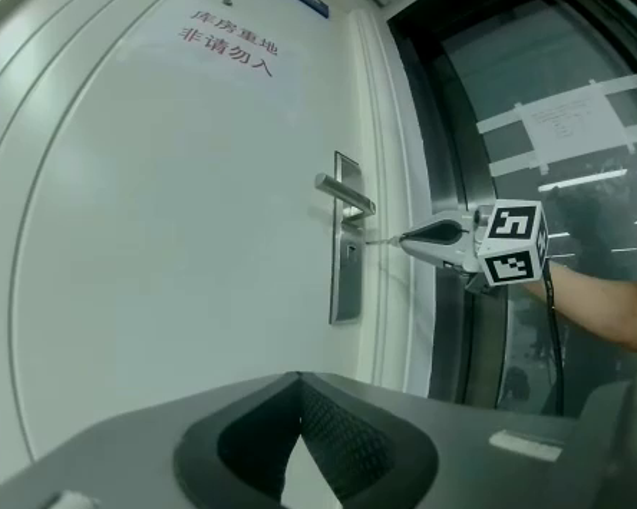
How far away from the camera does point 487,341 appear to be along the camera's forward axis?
0.53 meters

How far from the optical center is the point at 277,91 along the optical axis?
1.142 feet

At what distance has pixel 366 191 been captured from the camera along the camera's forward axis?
1.487ft

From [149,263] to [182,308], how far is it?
66 millimetres

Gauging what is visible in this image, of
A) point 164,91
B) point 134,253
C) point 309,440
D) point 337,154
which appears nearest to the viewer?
point 309,440

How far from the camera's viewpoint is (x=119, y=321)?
0.17m

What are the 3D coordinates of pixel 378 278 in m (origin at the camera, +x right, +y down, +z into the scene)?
(0.115, 0.046, 0.407)

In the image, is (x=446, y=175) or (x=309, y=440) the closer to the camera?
(x=309, y=440)

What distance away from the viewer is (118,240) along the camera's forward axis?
185mm

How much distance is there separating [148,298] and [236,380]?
0.15m

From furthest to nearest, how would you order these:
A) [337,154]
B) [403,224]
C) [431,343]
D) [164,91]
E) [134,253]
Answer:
[431,343]
[403,224]
[337,154]
[164,91]
[134,253]

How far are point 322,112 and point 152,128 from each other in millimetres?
325

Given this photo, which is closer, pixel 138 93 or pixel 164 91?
pixel 138 93

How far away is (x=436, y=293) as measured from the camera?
0.58 metres

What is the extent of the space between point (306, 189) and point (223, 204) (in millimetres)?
145

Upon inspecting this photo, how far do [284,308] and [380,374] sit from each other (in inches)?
9.35

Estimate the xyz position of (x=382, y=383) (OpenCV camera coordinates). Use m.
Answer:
(0.127, 0.248, 0.372)

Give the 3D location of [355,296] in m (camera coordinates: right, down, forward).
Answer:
(0.067, 0.076, 0.387)

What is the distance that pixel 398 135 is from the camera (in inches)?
20.18

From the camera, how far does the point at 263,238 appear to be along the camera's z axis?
0.982 ft

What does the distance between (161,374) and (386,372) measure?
1.243 ft

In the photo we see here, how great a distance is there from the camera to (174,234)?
0.23m

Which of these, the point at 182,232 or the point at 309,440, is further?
the point at 182,232
